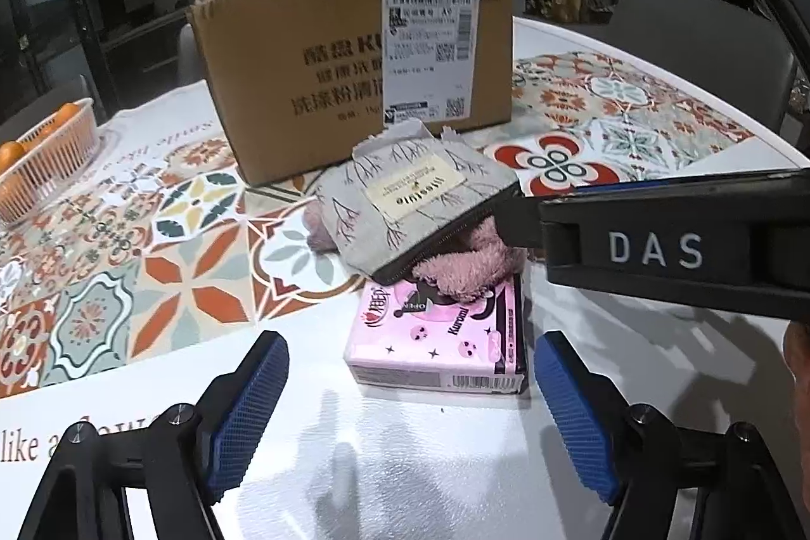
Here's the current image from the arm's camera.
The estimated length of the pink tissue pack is 7 cm.
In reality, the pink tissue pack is 4 cm wide.
